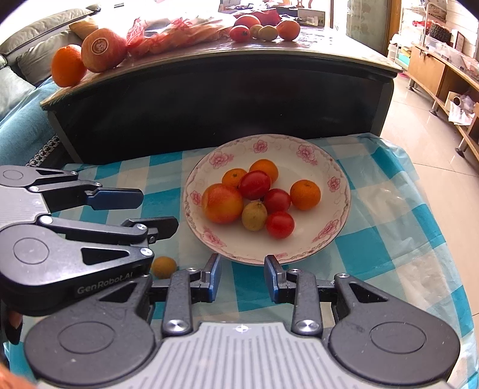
To put the blue-and-white checked plastic cloth near (403,255) at the image centre by sliding the object itself, should it move left or right?
A) right
B) left
Answer:
B
If this photo were cropped to just its right half, would most of the blue-and-white checked plastic cloth near (403,255) survive the crop?
A) yes
B) no
Answer:
A
